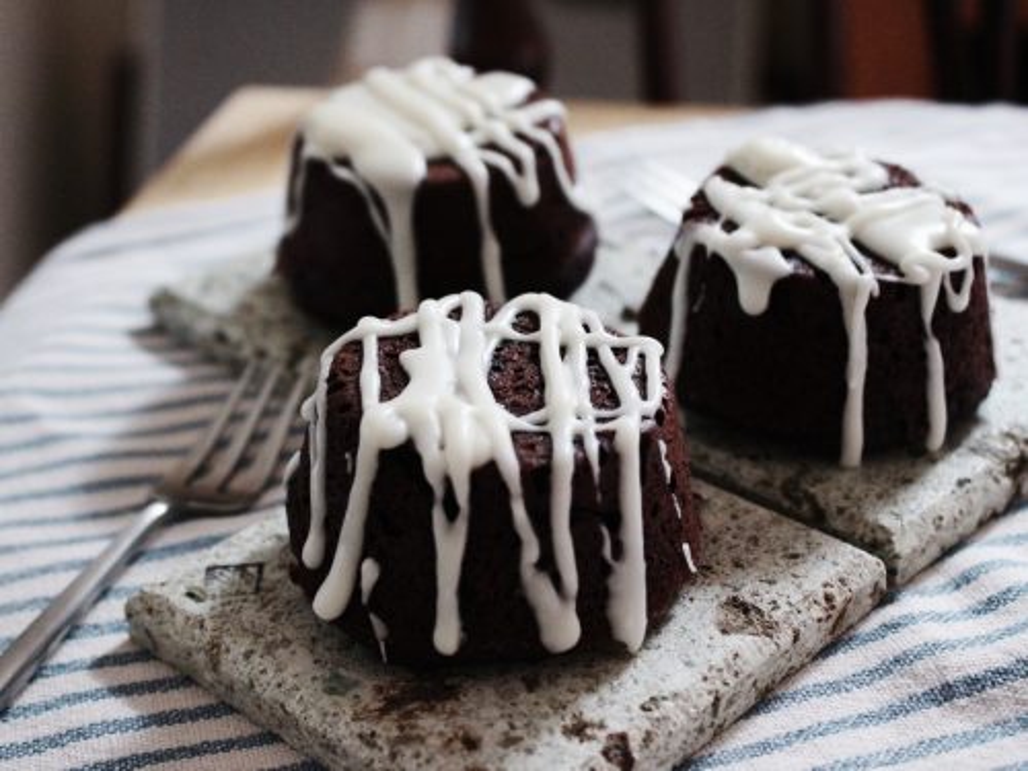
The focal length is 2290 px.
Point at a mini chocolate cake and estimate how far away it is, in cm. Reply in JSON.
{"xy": [492, 486], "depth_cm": 46.0}
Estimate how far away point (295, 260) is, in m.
0.627
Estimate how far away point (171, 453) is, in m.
0.579
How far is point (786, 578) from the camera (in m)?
0.498
